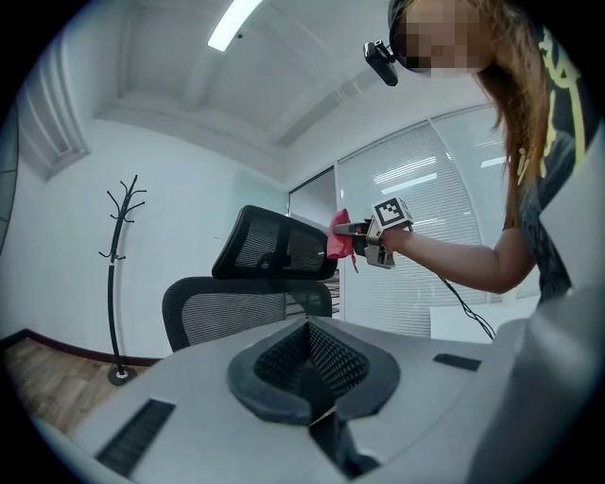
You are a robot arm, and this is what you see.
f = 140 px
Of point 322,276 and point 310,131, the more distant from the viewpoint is point 310,131.
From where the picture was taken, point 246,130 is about 1.93 m away.
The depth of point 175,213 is 1.17 m.
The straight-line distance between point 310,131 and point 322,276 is 2.63 m.
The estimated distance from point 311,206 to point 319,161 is 0.67 m.
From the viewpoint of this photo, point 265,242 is 0.32 m away.
